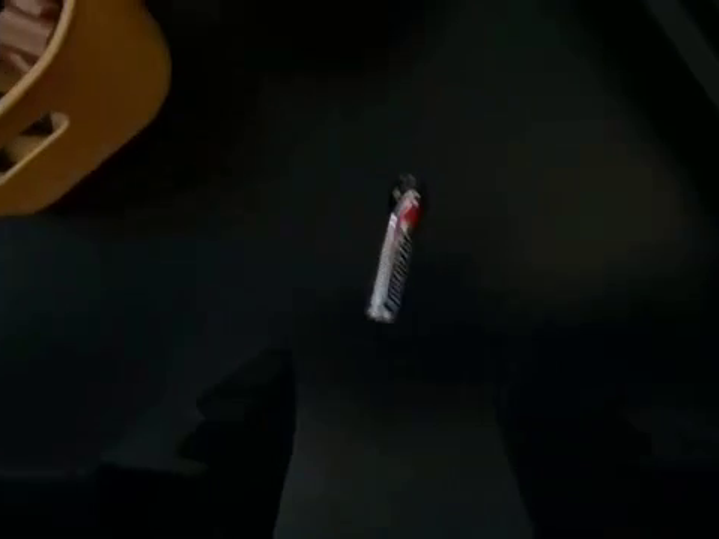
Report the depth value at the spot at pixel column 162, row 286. 171 millimeters
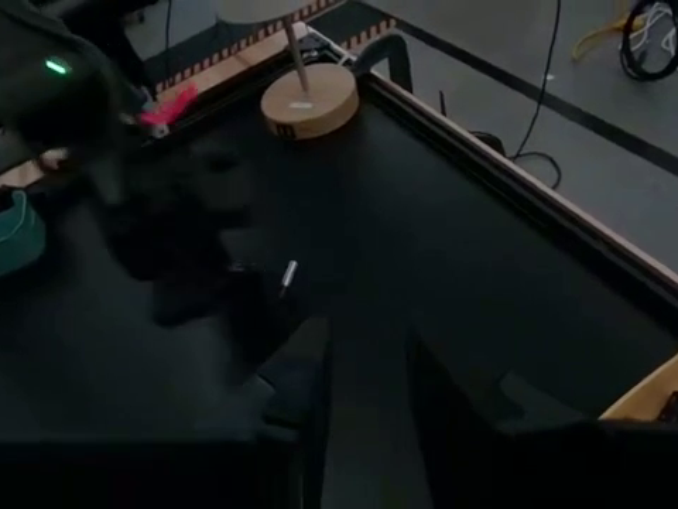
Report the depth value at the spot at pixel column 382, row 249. 493 millimeters
